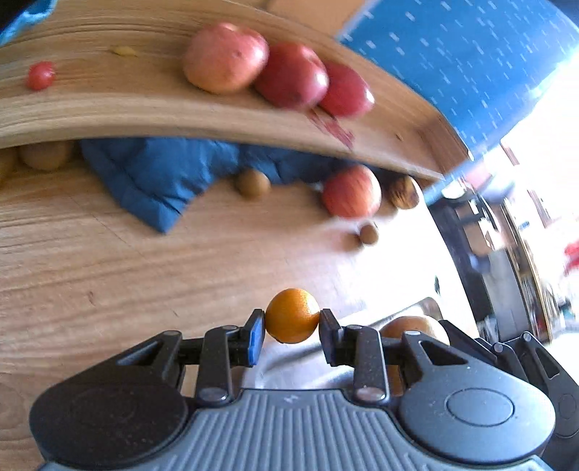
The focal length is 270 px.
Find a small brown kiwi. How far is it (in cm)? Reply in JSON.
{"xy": [252, 183], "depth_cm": 24.1}
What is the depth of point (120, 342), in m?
0.14
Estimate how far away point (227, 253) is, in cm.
21.7
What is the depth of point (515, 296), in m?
1.67
